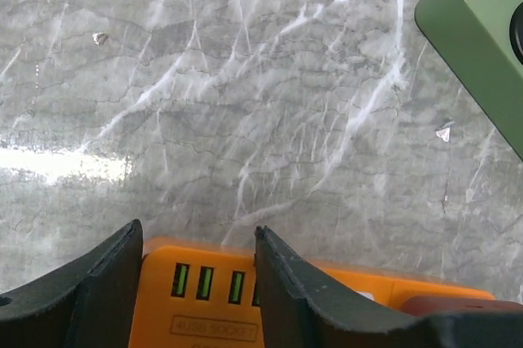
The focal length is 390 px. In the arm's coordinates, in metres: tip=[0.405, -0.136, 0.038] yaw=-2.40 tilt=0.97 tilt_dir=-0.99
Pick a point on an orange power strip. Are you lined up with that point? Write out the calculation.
Orange power strip: at (198, 330)
Going straight down, the gripper lands at: (188, 231)
Error right in the picture ≈ -0.001 m
Error up in the picture ≈ -0.035 m
Picture right, in the arm's axes = (cos(yaw), sin(yaw)) = (cos(-2.40), sin(-2.40)) = (-0.737, -0.675)
Picture up, in the arm's axes = (-sin(yaw), cos(yaw)) = (0.675, -0.737)
Move = error right × picture right + error up × picture up = -0.001 × (-0.737, -0.675) + (-0.035) × (0.675, -0.737) = (-0.023, 0.026) m
New position = tip + move = (0.405, -0.136) + (-0.023, 0.026) = (0.382, -0.110) m
Distance to move = √((-0.023)² + 0.026²) = 0.035 m
Lined up (within 0.02 m)? 0.035 ≥ 0.02, so no
